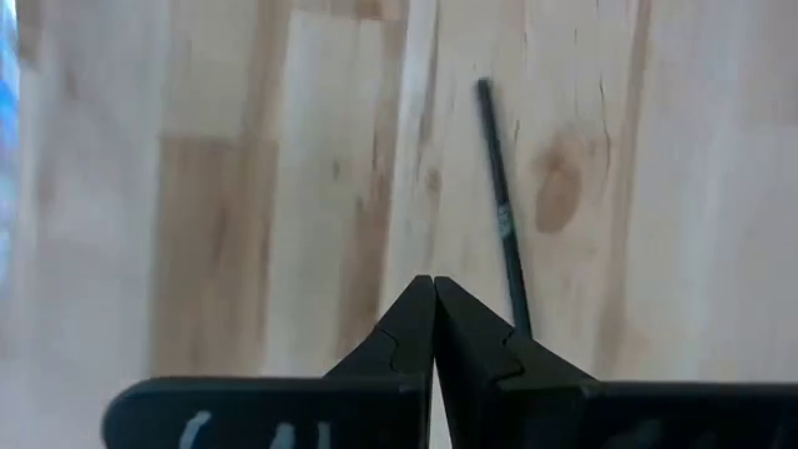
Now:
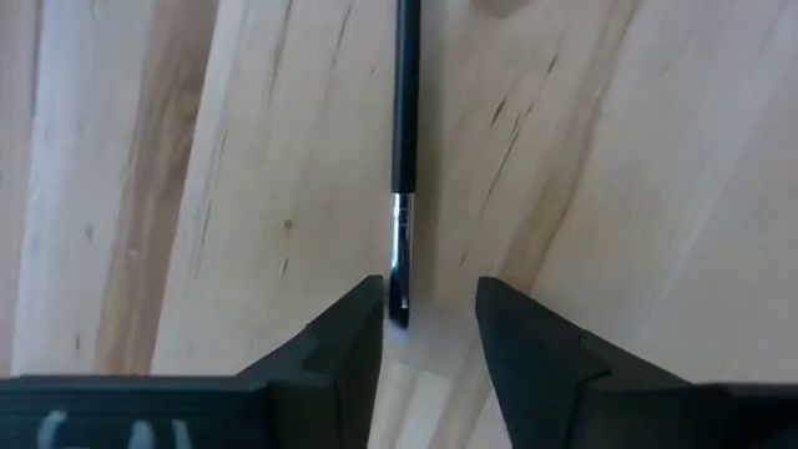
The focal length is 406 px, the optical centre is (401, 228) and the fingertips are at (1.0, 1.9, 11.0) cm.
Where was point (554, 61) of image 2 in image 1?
[591, 251]
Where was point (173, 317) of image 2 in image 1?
out of view
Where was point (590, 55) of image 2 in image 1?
[609, 244]
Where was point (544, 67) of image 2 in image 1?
[587, 255]
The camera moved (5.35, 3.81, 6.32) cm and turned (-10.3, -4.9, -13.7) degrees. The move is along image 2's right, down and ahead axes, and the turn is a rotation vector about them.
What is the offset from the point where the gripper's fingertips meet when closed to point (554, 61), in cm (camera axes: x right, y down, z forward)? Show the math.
Match in image 1: (591, 251)
Lens distortion: small
With the camera's turn undone = (591, 251) rotated by (10.3, 4.9, 13.7) degrees = (631, 228)
Disparity in y = 228 − 61 = 167 px
Pixels from centre = 228 − 228 = 0 px
Depth = (focal length × move down − pixels from centre × move ahead) / disparity = (406 × 3.81 − 0 × 6.32) / 167 = (1546.86 − 0) / 167 = 1546.86 / 167 = 9.3 cm
Right of the camera = (x − centre x) × depth / focal length = (554 − 401) × 9.3 / 406 = 3.5 cm
Down from the camera = (y − centre y) × depth / focal length = (61 − 228) × 9.3 / 406 = -3.8 cm
Offset = (right, down, depth) − fingertips = (3.5, -3.8, 9.3) − (1.0, 1.9, 11.0) = (2.5, -5.7, -1.7) cm
Would closing now pinch that exact spot? no
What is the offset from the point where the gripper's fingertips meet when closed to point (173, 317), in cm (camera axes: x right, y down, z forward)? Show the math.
Match in image 1: out of view, so can't triangulate
Depth ≈ 11.5 cm
Right of the camera = (x − centre x) × depth / focal length = (173 − 401) × 11.5 / 406 = -6.5 cm
Down from the camera = (y − centre y) × depth / focal length = (317 − 228) × 11.5 / 406 = 2.5 cm
Offset = (right, down, depth) − fingertips = (-6.5, 2.5, 11.5) − (1.0, 1.9, 11.0) = (-7.5, 0.6, 0.5) cm
Would closing now pinch that exact spot? no
